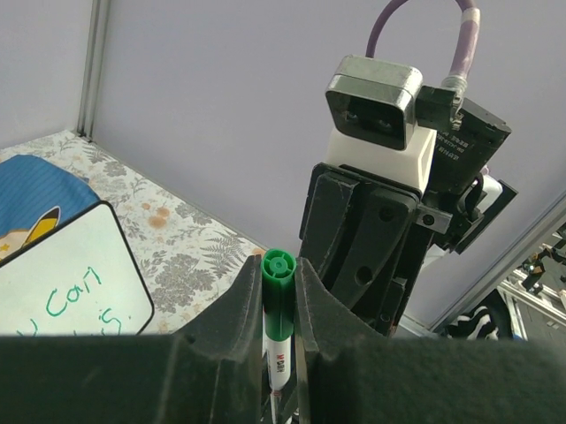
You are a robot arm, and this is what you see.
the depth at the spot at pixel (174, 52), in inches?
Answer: Estimated at 33.2 in.
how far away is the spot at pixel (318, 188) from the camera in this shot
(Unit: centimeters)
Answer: The spot at pixel (318, 188) sits about 20.4 cm away.
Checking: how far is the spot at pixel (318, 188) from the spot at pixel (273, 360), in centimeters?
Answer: 9.1 cm
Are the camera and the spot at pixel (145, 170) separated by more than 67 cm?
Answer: yes
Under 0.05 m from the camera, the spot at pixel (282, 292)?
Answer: no
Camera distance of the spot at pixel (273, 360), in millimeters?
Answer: 158 mm from the camera.
